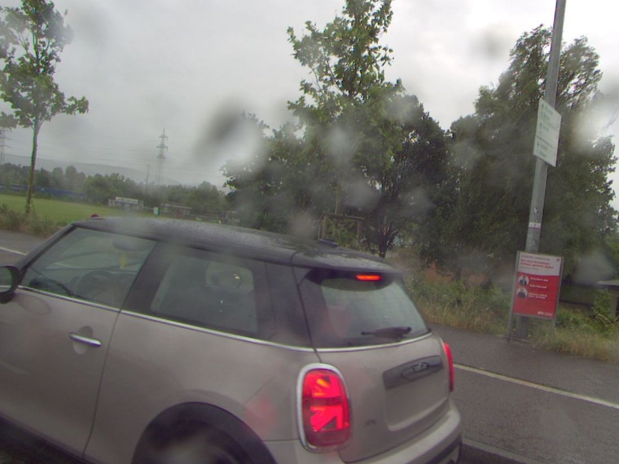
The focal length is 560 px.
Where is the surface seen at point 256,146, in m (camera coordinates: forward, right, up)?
(45.60, -4.11, 6.66)

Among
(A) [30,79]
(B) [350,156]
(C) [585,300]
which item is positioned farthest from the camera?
(C) [585,300]

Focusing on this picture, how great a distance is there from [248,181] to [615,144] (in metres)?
26.0

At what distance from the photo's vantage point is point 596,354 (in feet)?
23.7

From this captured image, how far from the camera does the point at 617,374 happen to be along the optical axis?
6.35m

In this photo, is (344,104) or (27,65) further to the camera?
(27,65)

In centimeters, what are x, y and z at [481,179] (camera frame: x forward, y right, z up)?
(3207, 1023, 299)

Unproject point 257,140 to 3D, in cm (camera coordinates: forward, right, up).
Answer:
(4341, -386, 673)

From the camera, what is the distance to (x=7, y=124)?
18379 mm

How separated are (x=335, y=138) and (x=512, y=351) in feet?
18.4

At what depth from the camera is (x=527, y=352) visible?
723 cm

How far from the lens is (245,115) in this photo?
4464cm

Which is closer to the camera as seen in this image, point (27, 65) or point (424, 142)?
point (27, 65)

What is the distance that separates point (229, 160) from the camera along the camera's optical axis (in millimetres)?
48555

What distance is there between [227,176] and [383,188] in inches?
515

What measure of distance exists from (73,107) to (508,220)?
23.8 meters

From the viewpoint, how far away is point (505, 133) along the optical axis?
31.9 meters

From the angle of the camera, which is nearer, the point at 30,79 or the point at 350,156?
the point at 350,156

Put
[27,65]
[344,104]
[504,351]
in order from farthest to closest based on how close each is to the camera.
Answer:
[27,65], [344,104], [504,351]

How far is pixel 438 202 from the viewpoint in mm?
44371

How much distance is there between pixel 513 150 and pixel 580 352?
25769 millimetres

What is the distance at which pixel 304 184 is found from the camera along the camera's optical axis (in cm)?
4305

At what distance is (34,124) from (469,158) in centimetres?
2271
